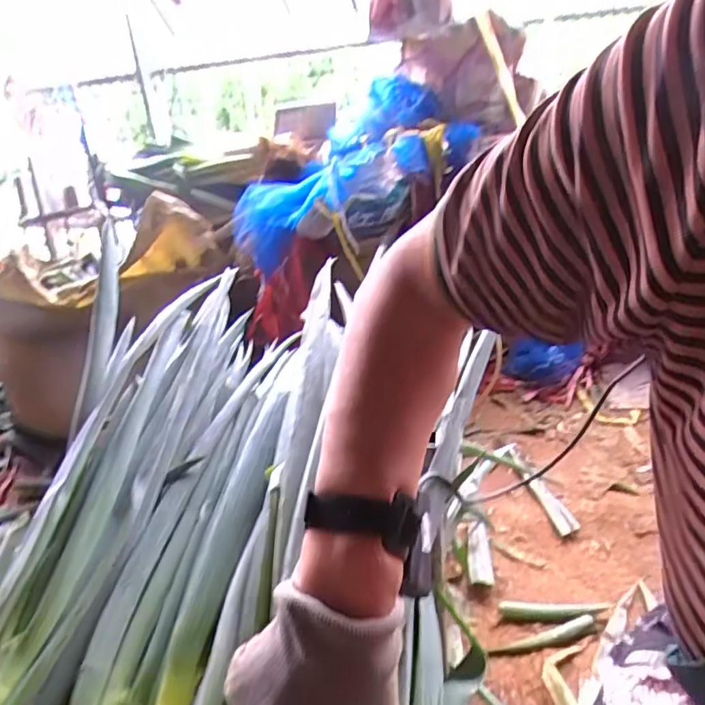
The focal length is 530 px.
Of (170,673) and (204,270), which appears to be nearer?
(170,673)

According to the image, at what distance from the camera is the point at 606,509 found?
0.961m

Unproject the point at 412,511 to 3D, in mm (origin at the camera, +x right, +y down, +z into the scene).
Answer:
(37, 99, 331)

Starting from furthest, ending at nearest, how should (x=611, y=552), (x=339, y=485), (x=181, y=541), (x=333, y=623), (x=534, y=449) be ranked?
(x=534, y=449) → (x=611, y=552) → (x=181, y=541) → (x=339, y=485) → (x=333, y=623)

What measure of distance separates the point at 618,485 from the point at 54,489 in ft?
3.120

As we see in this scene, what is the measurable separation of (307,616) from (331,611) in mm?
14

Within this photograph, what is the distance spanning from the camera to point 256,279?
1347 millimetres

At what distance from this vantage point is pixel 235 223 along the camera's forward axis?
1.338 metres

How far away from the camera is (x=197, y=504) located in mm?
505

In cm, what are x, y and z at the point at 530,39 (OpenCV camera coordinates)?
(46.9, -82.7, 140.2)

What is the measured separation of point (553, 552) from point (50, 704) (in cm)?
76.7

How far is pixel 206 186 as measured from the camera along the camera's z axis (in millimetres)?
1490

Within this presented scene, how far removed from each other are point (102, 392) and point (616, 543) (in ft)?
2.754

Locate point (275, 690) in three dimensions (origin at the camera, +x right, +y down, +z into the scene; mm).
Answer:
(-42, 185, 291)

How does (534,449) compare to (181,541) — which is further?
(534,449)

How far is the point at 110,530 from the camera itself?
1.478 ft

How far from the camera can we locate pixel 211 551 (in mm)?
423

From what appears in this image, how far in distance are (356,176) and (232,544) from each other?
38.46 inches

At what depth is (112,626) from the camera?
0.394m

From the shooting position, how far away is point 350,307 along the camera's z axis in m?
0.653

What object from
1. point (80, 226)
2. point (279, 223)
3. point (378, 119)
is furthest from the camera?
point (80, 226)

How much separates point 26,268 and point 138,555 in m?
0.974

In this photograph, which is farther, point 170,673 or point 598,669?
point 598,669
